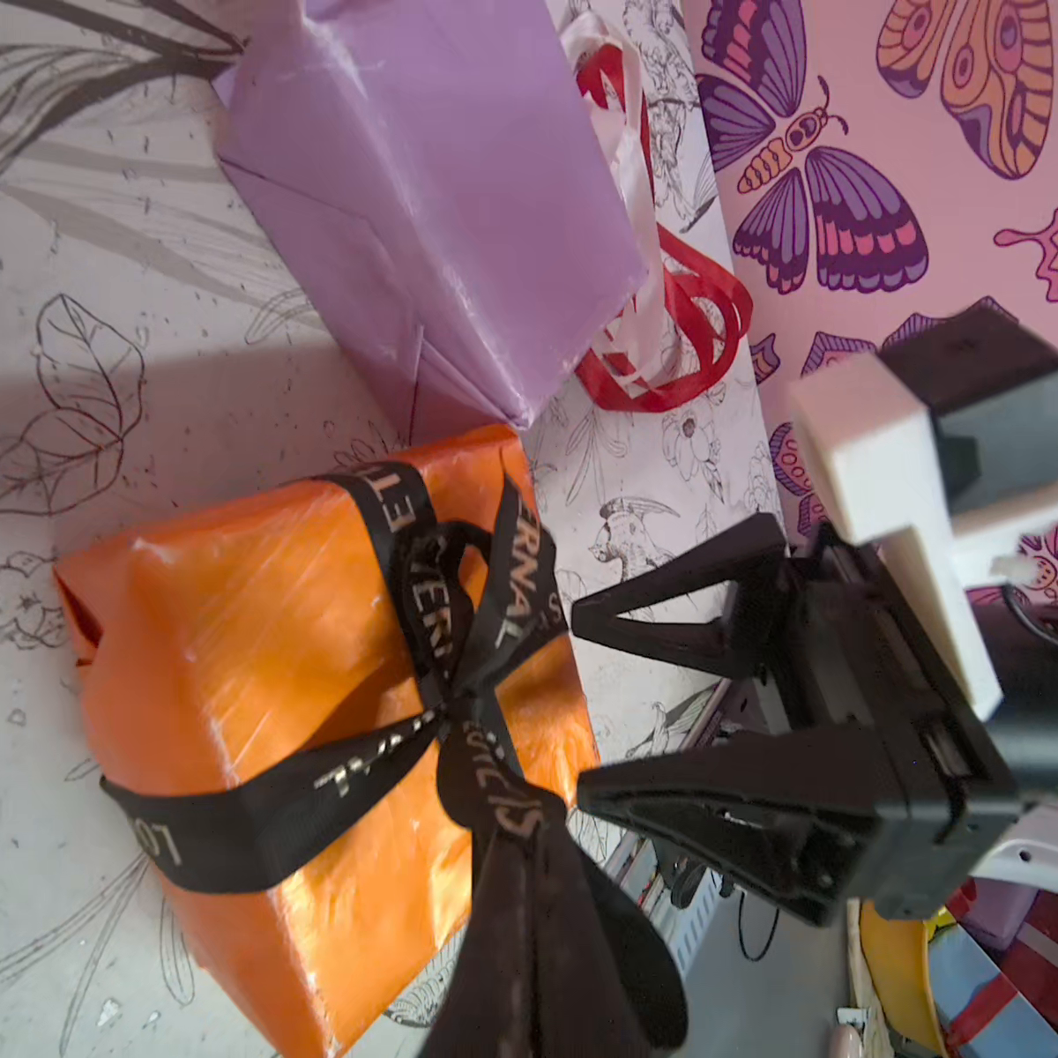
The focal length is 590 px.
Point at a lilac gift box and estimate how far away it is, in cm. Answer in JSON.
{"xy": [408, 148], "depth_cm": 19.0}
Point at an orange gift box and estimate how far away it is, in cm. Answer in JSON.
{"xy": [243, 659], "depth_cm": 13.9}
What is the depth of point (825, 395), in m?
0.135
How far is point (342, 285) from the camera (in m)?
0.227
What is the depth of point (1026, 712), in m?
0.171
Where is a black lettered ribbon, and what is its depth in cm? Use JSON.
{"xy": [232, 839], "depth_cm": 13.9}
